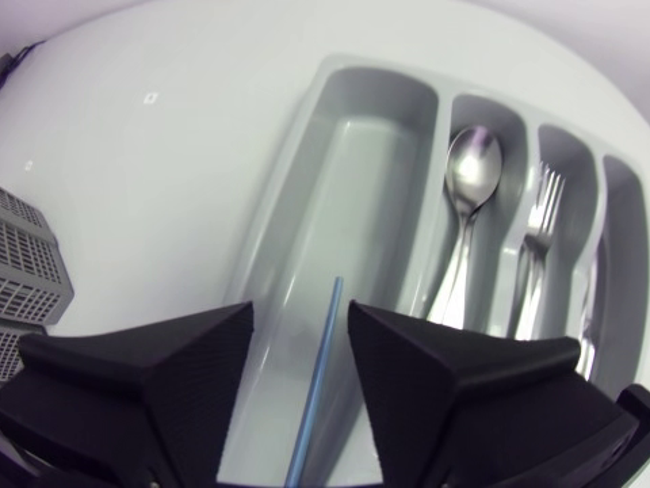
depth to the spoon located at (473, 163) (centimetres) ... 19.1
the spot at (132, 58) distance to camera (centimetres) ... 30.8
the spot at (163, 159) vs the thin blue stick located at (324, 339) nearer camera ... thin blue stick located at (324, 339)
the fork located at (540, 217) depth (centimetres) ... 18.9
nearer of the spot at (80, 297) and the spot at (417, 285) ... spot at (417, 285)
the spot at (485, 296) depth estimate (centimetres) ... 17.4
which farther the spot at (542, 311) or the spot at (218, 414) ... spot at (542, 311)
